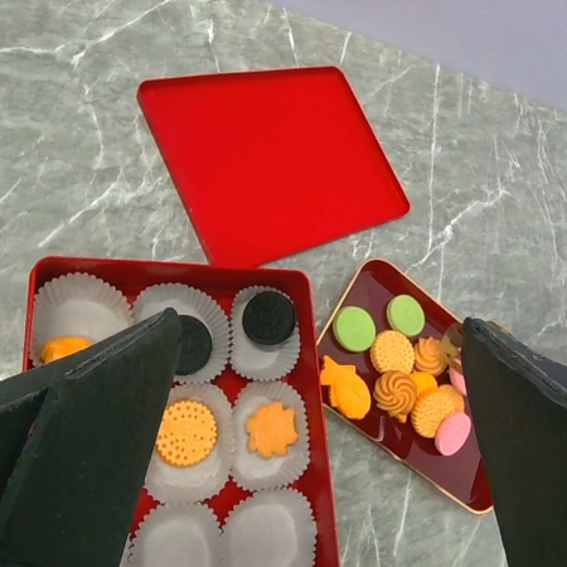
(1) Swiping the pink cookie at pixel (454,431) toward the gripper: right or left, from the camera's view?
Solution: left
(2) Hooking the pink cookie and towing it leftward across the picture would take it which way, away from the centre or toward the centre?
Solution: toward the centre
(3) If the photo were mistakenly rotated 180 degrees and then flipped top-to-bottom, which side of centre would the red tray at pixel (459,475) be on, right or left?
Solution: left
